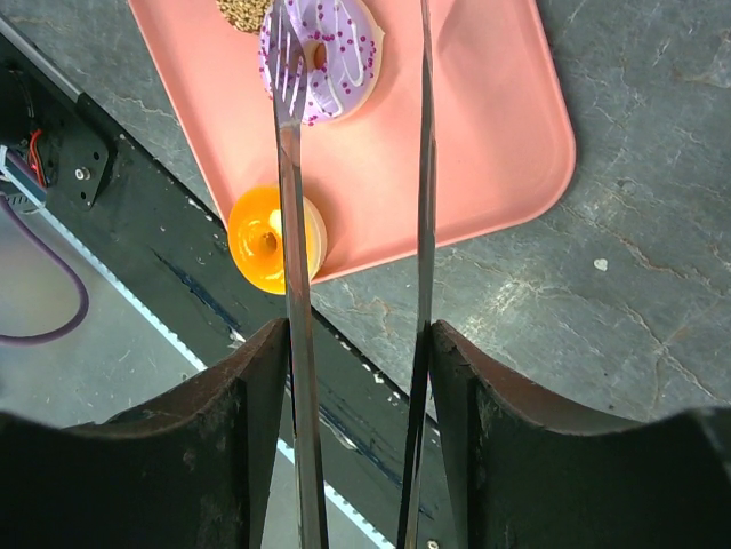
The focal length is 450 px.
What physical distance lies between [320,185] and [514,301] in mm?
138

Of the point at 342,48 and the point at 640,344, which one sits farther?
the point at 640,344

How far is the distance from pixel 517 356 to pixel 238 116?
234 mm

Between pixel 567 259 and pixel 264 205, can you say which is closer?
pixel 567 259

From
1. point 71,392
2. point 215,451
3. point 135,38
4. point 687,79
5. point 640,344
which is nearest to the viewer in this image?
point 215,451

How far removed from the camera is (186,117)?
11.75 inches

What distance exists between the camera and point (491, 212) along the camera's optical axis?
0.25m

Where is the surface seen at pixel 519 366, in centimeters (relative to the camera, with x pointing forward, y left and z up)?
(27.4, -9.5, -5.5)

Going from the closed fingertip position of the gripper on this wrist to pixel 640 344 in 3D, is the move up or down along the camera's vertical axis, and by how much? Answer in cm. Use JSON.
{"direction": "down", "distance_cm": 2.0}

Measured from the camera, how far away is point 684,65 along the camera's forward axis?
0.651 feet

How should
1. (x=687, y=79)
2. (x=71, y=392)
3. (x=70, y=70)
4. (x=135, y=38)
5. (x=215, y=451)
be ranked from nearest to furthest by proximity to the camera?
(x=215, y=451)
(x=687, y=79)
(x=135, y=38)
(x=70, y=70)
(x=71, y=392)

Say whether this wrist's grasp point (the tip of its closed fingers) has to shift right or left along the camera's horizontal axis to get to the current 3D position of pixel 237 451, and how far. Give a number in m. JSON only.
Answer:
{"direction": "left", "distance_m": 0.023}

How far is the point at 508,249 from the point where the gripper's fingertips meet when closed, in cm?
13.9

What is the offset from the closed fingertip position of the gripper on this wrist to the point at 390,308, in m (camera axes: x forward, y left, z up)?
(0.147, -0.020, -0.004)

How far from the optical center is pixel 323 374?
0.33m

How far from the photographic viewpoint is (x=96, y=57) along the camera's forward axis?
0.33m

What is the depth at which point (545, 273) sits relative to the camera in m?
0.25

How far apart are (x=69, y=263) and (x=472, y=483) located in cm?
43.5

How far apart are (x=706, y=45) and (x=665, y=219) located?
77 millimetres

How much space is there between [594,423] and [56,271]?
0.48 metres

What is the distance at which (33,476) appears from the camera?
0.128 feet

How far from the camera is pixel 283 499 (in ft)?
1.30

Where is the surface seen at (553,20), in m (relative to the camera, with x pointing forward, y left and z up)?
(0.212, -0.091, 0.122)

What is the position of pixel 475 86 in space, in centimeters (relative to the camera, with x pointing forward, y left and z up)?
(23.1, -5.8, 9.8)

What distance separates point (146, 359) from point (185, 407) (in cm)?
37.2

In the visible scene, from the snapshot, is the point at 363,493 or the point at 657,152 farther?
the point at 363,493

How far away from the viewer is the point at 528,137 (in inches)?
9.02
